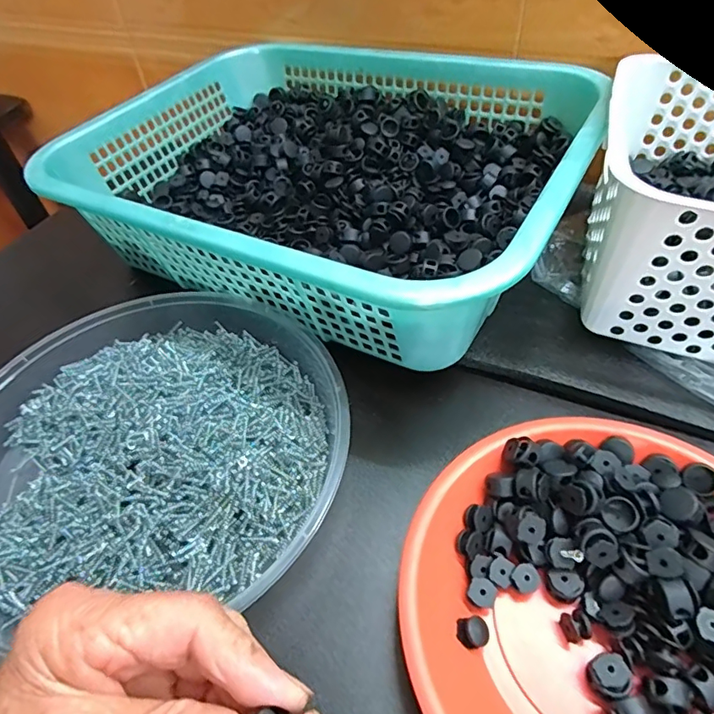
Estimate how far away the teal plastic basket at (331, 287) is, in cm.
40.1
